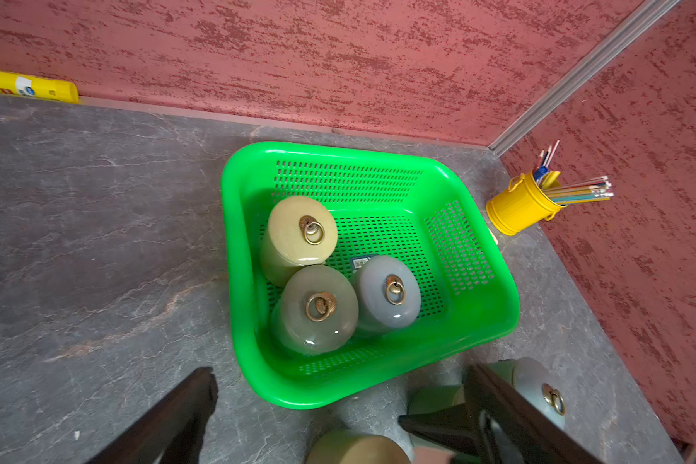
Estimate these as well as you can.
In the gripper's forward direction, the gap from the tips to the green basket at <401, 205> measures 39.3 cm.
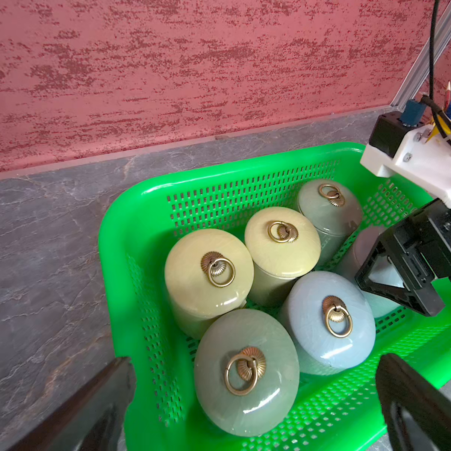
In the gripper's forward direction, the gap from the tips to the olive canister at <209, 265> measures 11.6 cm.
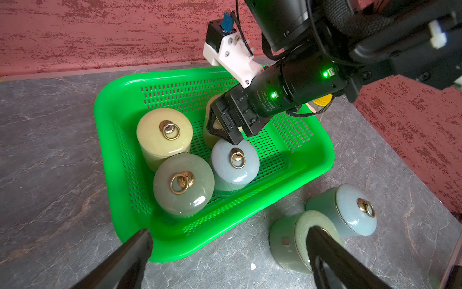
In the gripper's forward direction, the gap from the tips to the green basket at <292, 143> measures 28.2 cm.
